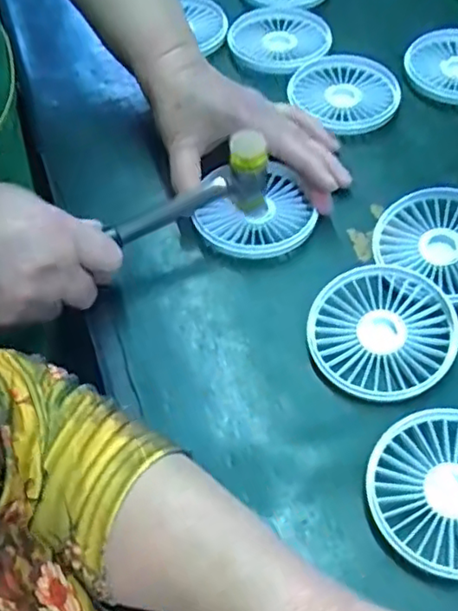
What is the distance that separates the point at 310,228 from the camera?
1.459 feet

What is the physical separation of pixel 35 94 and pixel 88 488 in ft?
1.319

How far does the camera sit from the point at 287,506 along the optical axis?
1.109 ft

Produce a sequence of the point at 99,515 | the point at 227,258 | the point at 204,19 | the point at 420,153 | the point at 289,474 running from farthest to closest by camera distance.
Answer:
the point at 204,19, the point at 420,153, the point at 227,258, the point at 289,474, the point at 99,515

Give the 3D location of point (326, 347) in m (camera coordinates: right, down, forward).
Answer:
(0.061, 0.027, 0.394)

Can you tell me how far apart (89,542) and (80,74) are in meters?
0.436

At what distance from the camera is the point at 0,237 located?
1.157 ft

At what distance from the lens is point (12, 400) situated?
10.33 inches

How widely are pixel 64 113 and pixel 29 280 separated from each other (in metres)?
0.241

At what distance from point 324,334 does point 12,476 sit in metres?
0.214

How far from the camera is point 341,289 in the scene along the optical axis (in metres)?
0.409

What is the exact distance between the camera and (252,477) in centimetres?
34.5

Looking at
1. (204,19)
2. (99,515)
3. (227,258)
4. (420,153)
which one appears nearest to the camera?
(99,515)

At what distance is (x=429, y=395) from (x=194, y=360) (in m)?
0.143

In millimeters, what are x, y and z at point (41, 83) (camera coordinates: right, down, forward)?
(-158, -186, 553)

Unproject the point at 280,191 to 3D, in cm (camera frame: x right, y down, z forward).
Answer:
(3.7, -8.2, 46.8)

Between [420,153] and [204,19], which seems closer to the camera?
[420,153]

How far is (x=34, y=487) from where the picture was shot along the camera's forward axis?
27.0 cm

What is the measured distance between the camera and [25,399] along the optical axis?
271 mm

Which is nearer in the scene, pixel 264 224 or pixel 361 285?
pixel 361 285

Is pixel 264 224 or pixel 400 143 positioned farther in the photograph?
pixel 400 143

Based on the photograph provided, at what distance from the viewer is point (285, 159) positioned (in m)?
0.439

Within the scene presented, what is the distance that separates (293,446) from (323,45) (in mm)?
377
